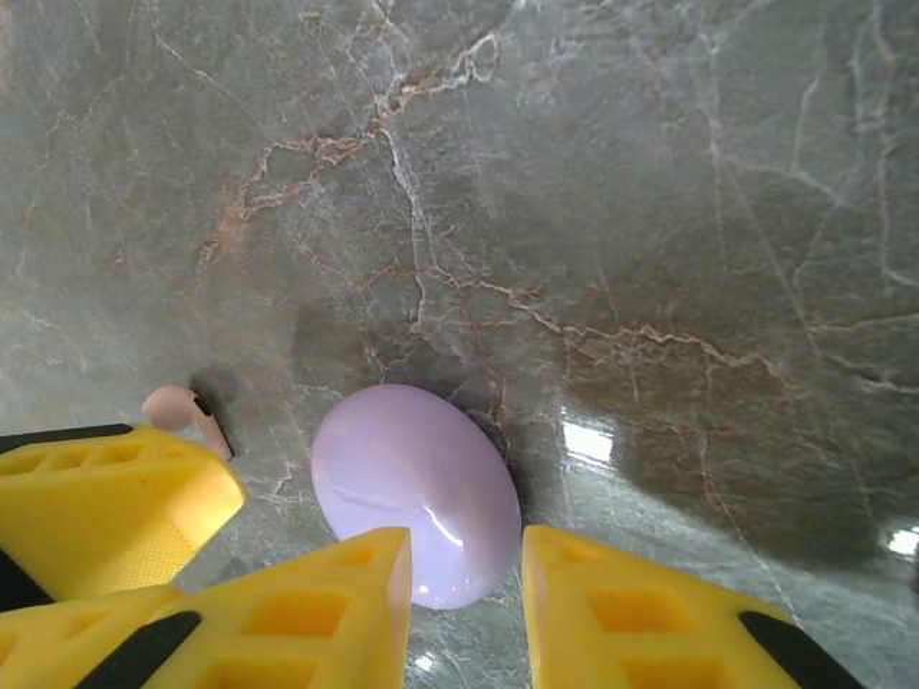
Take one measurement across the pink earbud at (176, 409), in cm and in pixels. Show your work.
Physical size ≈ 2.7 cm
Endpoints: (148, 396), (224, 432)
Size in the image = √((224 − 148)² + (432 − 396)²) = 84 px
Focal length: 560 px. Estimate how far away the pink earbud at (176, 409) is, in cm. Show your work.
Depth = focal length × physical size / size in the image = 560 × 2.7 / 84 = 18.0 cm
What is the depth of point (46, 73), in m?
0.167
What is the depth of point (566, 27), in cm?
7.6
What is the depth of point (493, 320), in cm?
10.3
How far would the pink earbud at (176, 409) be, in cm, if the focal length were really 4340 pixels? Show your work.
Depth = focal length × physical size / size in the image = 4340 × 2.7 / 84 = 139.5 cm
